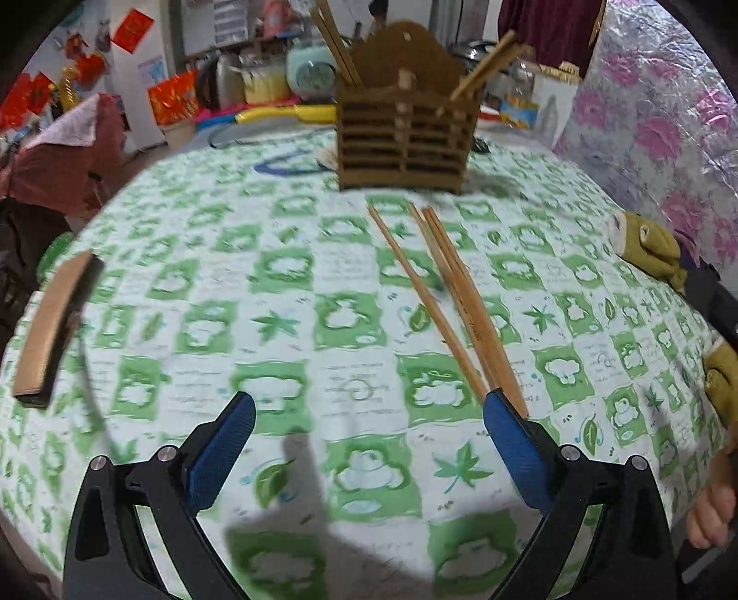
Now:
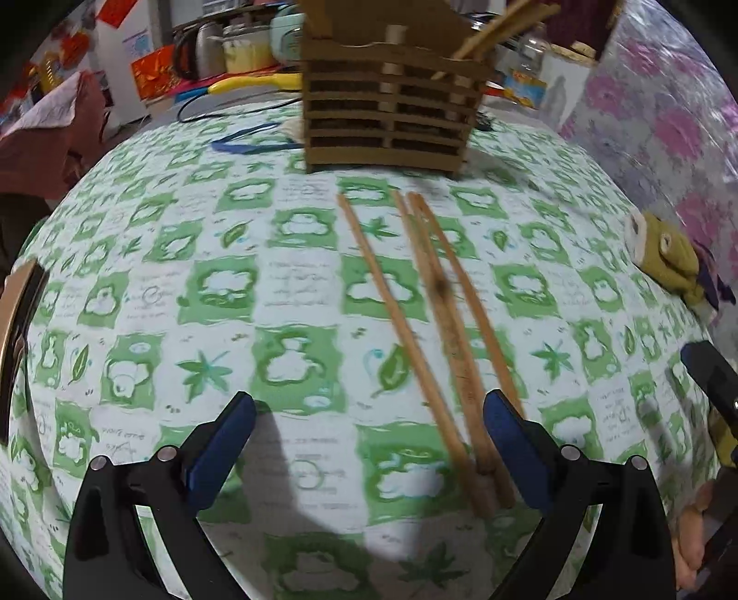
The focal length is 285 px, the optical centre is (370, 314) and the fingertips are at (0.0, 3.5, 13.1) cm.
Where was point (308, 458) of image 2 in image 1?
[360, 377]
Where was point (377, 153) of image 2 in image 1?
[395, 175]
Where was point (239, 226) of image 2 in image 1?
[292, 228]
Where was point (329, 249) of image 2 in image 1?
[366, 243]
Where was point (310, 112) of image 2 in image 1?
[342, 143]
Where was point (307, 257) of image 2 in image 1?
[350, 249]
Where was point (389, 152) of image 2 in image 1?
[404, 174]
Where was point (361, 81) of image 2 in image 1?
[381, 118]
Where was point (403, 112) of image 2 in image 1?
[414, 142]
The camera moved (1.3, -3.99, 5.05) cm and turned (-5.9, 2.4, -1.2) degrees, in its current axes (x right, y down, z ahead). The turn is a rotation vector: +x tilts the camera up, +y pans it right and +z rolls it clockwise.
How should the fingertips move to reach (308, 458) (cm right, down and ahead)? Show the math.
Match in image 1: (360, 377)
Lens distortion: too large to triangulate
Depth by eye ≈ 10.3 cm
Right of the camera ≈ -2.5 cm
Down from the camera ≈ 5.8 cm
Offset = (right, down, depth) - fingertips = (-2.5, 5.8, 10.3) - (0.0, 3.5, 13.1) = (-2.5, 2.3, -2.8) cm
Between the fingers? maybe
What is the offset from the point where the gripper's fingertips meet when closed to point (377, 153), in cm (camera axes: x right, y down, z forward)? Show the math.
Match in image 1: (395, 175)
Lens distortion: too large to triangulate
Depth by eye ≈ 21.0 cm
Right of the camera ≈ 0.6 cm
Down from the camera ≈ -13.4 cm
Offset = (right, down, depth) - fingertips = (0.6, -13.4, 21.0) - (0.0, 3.5, 13.1) = (0.6, -16.9, 7.9) cm
Between the fingers? no
